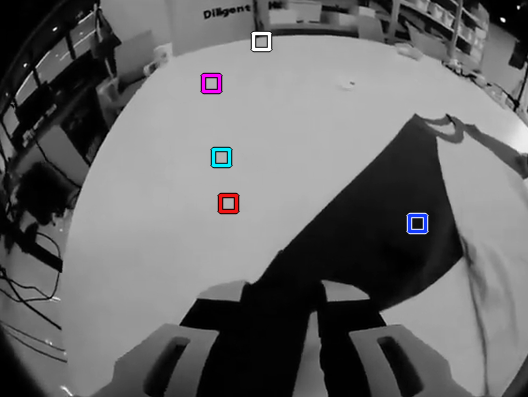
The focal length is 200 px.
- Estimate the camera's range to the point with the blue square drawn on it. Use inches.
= 5.4
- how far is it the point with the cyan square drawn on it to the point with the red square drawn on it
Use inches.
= 2.5
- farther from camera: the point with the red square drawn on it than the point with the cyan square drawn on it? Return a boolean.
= false
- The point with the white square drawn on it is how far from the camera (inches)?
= 22.7
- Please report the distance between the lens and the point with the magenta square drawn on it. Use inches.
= 13.5
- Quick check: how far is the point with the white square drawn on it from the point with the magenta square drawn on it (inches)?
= 17.1
